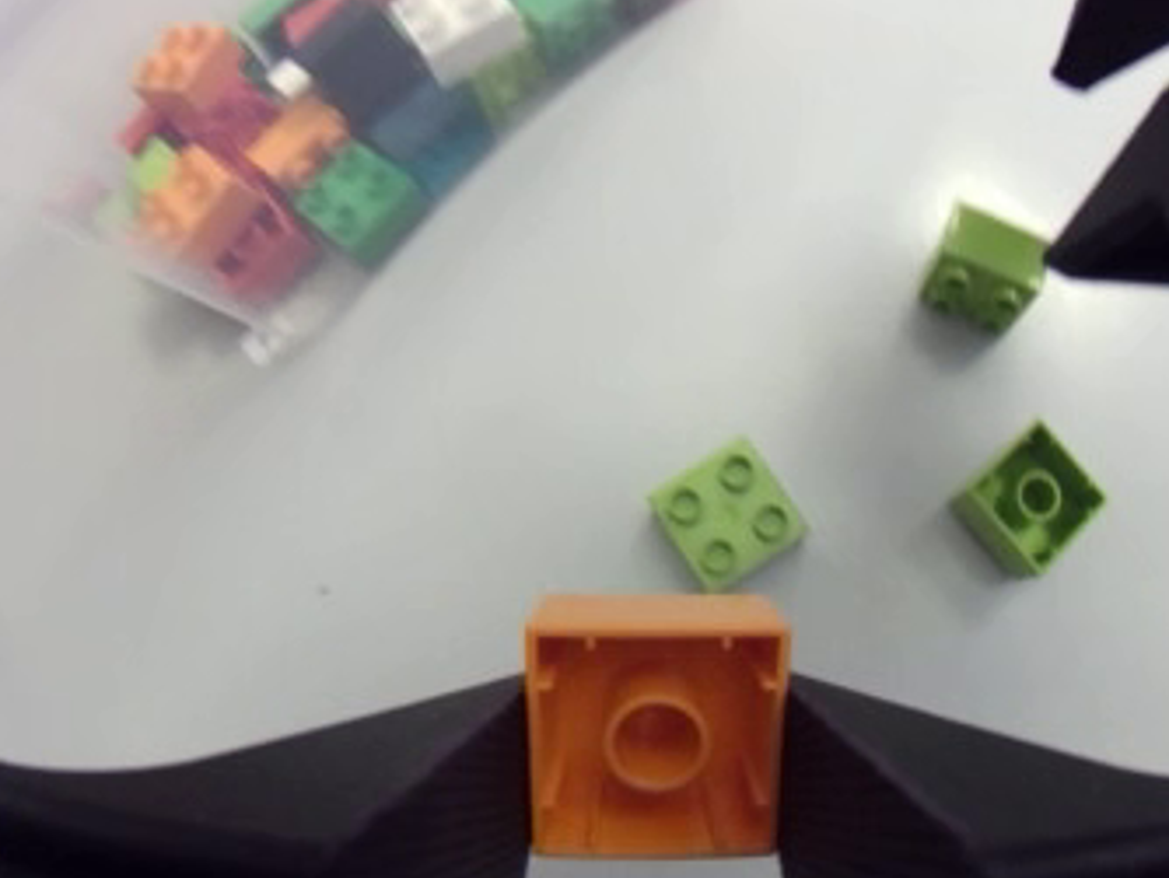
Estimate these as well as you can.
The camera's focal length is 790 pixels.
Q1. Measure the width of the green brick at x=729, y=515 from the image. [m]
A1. 0.030 m.

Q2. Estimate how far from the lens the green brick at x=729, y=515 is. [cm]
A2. 20.6 cm.

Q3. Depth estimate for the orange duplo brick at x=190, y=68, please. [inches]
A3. 5.2 in.

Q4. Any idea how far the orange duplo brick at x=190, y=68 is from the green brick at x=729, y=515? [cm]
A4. 17.1 cm.

